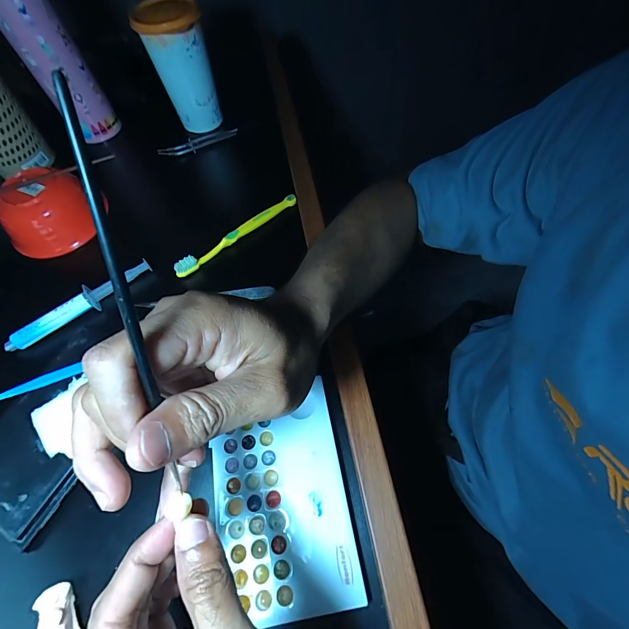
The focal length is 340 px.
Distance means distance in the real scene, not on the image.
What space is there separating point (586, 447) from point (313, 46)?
2.932 feet

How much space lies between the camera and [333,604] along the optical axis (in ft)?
0.705

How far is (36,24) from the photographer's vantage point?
0.362 m

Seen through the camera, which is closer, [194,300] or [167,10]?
[194,300]

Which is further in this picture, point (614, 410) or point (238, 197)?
point (238, 197)

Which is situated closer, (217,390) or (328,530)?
(217,390)

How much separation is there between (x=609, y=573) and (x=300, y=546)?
235mm

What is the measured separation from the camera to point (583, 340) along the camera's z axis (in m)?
0.245

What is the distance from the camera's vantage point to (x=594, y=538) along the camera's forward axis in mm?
271

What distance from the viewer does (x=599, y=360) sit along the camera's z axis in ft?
0.770

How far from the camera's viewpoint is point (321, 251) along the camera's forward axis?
267mm

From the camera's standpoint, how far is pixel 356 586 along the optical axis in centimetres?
21.9

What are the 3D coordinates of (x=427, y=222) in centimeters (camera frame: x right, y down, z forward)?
(11.1, -9.0, 33.6)

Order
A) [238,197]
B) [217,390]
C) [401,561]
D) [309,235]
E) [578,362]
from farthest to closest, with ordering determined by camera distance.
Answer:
[238,197], [309,235], [578,362], [401,561], [217,390]

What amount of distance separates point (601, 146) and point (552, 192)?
3.8 centimetres

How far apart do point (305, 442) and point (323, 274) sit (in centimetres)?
12.7

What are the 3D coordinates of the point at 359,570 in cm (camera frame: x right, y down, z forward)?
(2.9, 16.7, 22.3)

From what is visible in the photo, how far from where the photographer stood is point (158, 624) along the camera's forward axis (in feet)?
0.619

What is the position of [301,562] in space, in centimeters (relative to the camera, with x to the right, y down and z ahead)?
(-0.8, 16.4, 22.7)

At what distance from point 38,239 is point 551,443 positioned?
55.7 centimetres

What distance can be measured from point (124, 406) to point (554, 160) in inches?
11.88

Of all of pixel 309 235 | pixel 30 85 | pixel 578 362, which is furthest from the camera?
pixel 30 85

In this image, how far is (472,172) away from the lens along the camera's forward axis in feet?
0.943
